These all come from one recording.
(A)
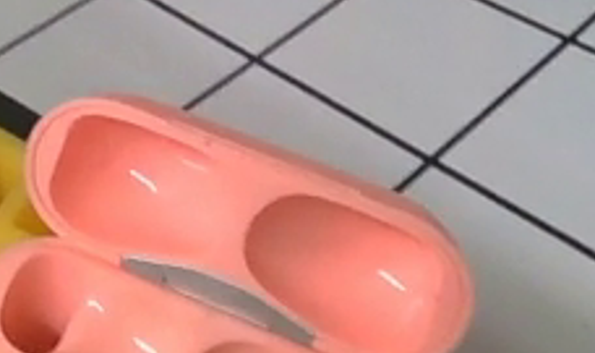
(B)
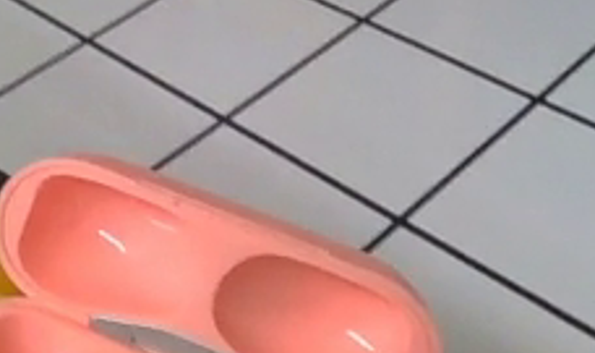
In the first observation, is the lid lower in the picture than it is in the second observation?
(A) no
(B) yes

(A)

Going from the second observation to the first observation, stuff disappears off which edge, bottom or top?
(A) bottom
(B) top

(B)

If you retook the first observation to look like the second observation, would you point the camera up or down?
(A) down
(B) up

(B)

